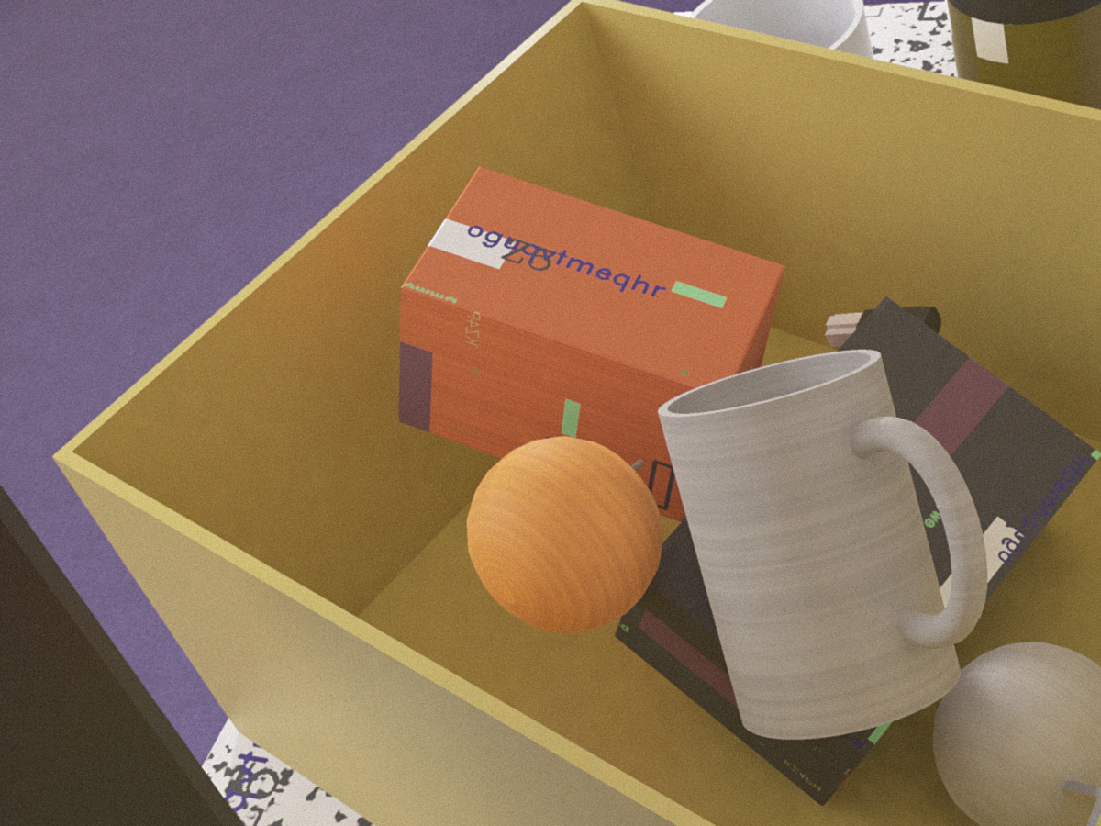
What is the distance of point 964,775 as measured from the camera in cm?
60.1

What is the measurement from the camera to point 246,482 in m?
0.725

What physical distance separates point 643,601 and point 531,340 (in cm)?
9.9

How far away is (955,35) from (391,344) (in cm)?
26.2

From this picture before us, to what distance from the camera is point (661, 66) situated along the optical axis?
772 millimetres

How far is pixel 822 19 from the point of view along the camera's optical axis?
90.8cm

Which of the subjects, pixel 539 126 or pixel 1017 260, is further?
pixel 539 126

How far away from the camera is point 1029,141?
2.152 feet

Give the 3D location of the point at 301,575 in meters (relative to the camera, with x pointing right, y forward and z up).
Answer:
(-0.103, 0.764, -0.068)

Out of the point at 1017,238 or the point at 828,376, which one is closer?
the point at 828,376

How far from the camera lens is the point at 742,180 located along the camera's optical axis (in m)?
0.789

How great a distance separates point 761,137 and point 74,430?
1.718 m

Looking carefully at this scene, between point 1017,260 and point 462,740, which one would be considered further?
point 1017,260

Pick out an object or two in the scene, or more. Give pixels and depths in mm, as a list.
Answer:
- box (572, 325): 642 mm

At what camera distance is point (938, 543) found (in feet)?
2.124

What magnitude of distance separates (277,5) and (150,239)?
578 mm

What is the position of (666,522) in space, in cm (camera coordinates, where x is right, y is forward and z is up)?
(4.9, 78.4, -4.7)

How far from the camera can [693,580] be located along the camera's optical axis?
0.632 m
